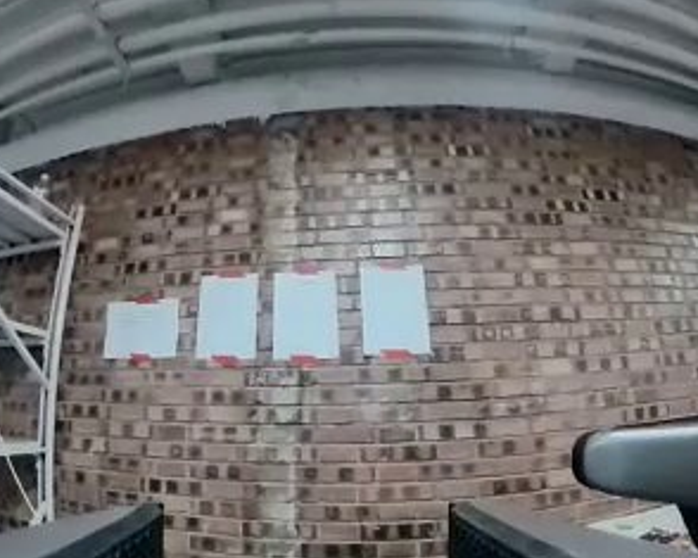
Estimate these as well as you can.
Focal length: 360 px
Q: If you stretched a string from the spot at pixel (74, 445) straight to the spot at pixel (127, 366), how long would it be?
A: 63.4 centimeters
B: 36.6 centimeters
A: B
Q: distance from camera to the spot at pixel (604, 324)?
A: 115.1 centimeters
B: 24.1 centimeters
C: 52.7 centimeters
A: A
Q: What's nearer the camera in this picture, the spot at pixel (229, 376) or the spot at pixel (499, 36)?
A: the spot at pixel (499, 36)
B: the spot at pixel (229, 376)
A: B
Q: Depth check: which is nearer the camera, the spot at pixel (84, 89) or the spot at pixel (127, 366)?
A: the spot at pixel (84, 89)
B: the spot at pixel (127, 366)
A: B
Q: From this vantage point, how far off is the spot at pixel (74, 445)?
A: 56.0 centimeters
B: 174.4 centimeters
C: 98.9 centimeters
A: C
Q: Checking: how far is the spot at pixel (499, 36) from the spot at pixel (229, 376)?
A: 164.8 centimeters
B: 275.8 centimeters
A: A
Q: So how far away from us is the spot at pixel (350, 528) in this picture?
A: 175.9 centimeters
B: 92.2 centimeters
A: B
